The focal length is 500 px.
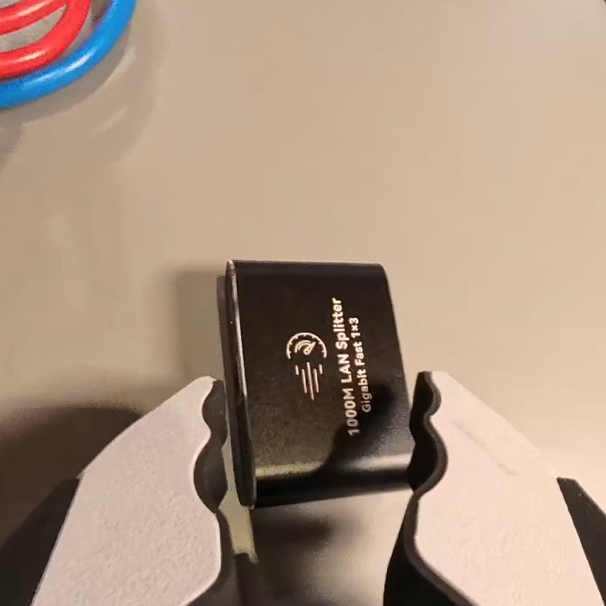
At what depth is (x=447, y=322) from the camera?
7.55 inches

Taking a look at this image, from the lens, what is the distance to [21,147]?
0.18 meters

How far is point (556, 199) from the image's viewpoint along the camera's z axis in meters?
0.23

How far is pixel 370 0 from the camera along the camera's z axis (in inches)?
10.08

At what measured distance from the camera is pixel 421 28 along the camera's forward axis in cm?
25.7

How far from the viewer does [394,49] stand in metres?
0.25

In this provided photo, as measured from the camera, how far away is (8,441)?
0.14 m

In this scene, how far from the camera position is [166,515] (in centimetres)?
7.8
